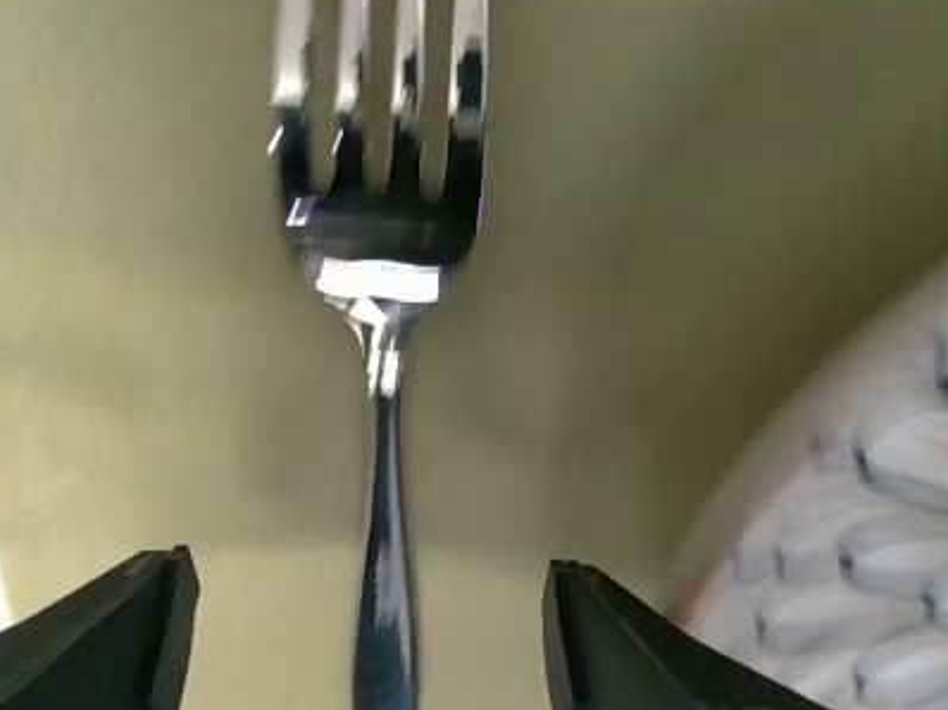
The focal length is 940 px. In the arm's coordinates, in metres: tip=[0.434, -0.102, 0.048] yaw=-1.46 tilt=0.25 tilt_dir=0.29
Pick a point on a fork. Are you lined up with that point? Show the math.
Fork: pixel (382, 346)
Going straight down, the gripper lands at: (374, 484)
Gap right in the image ≈ 0.001 m
Gap up in the image ≈ 0.029 m
Image right, in the arm's axes = (cos(yaw), sin(yaw)) = (cos(-1.46), sin(-1.46)) = (0.111, -0.994)
Image up, in the arm's axes = (-sin(yaw), cos(yaw)) = (0.994, 0.111)
Move = gap right × image right + gap up × image up = 0.001 × (0.111, -0.994) + 0.029 × (0.994, 0.111) = (0.029, 0.002) m
Goal = tip + move = (0.434, -0.102) + (0.029, 0.002) = (0.463, -0.100) m
Distance to move = √(0.029² + 0.002²) = 0.029 m
Lined up (within 0.02 m)? 0.029 ≥ 0.02, so no
